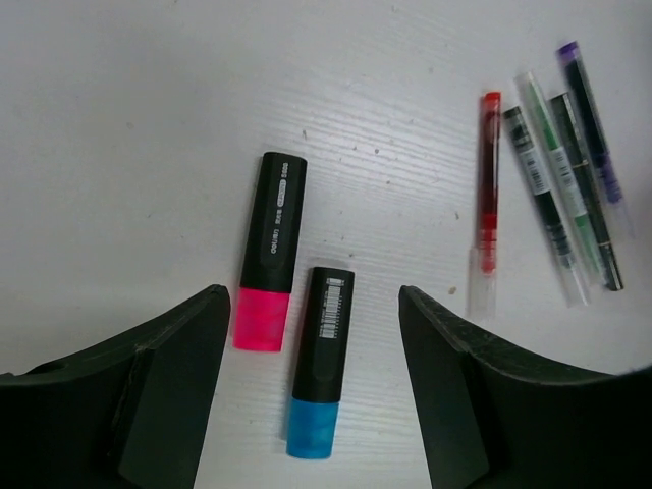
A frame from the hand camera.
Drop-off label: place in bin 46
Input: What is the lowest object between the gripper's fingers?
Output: It is a highlighter with a black body and a blue end.
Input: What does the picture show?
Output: Two highlighters and a group of pens lie on a pale surface, with a dark gripper's fingers at the bottom.
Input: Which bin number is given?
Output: The label gives bin 46.
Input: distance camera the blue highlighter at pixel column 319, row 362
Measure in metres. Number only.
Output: 0.216
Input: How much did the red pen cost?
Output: The photo can't tell me what the red pen cost.
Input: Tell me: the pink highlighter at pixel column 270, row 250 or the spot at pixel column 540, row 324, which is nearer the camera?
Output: pink highlighter at pixel column 270, row 250
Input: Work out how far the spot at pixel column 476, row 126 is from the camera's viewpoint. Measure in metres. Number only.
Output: 0.250
